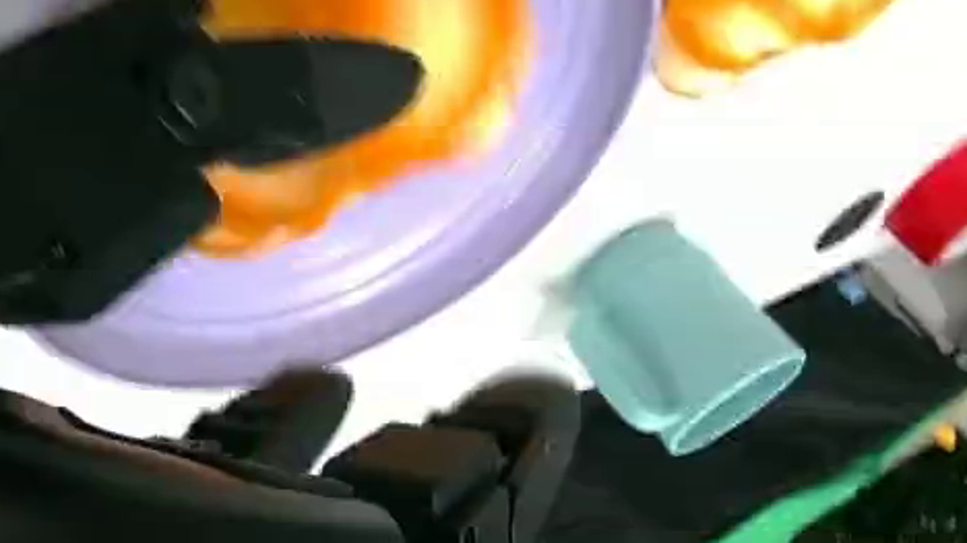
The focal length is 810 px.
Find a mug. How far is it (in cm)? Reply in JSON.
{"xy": [684, 356], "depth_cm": 35.9}
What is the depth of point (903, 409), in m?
0.914
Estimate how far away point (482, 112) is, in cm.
18.9
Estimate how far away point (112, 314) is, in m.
0.240
